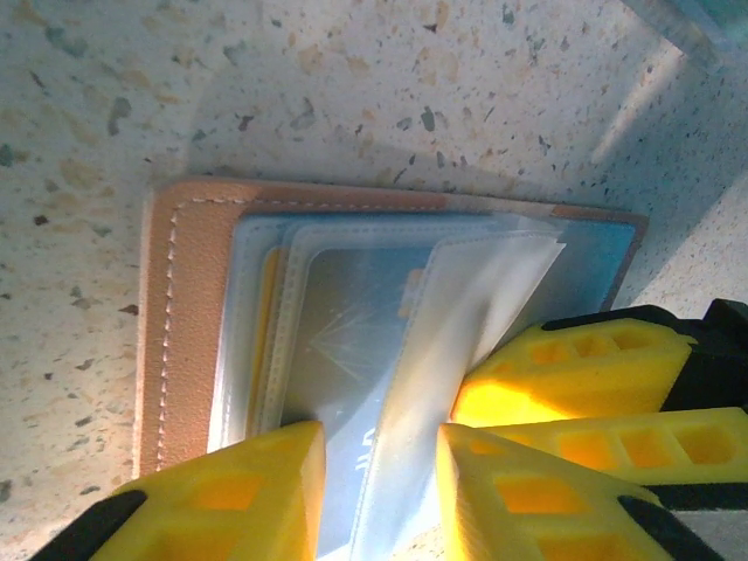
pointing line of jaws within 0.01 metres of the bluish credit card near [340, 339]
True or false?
false
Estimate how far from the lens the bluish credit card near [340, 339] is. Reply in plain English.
Close to 0.086 metres.
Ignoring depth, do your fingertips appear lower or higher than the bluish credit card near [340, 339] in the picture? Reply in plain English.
The fingertips are lower in the picture.
